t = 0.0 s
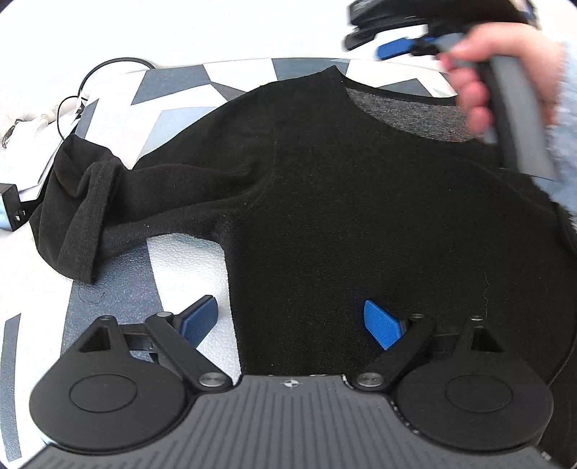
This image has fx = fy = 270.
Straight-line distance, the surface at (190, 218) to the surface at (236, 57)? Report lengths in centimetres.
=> 31.3 cm
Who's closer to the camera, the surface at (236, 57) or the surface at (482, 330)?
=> Should be the surface at (482, 330).
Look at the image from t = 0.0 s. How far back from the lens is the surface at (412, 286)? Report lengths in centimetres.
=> 17.9 cm or so.
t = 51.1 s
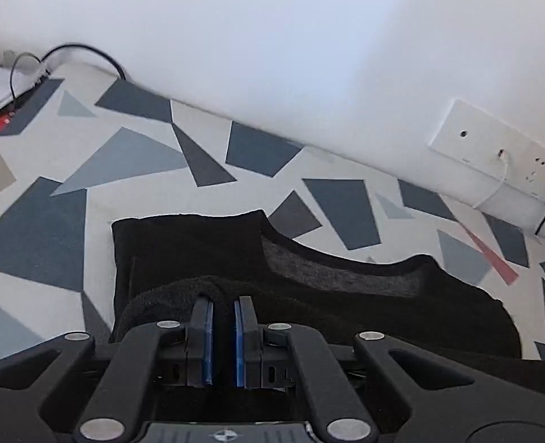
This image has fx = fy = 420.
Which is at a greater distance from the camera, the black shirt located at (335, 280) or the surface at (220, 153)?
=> The surface at (220, 153).
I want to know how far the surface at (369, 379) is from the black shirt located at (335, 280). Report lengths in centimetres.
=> It comes to 32.9 cm.
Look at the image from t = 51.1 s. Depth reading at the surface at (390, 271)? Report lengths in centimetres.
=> 44.5 cm or so.
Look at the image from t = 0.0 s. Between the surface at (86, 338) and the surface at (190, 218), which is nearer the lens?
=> Should be the surface at (86, 338).
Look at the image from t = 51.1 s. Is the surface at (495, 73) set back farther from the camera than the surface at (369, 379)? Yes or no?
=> Yes
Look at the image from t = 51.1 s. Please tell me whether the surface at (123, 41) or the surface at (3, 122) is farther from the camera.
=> The surface at (123, 41) is deeper.
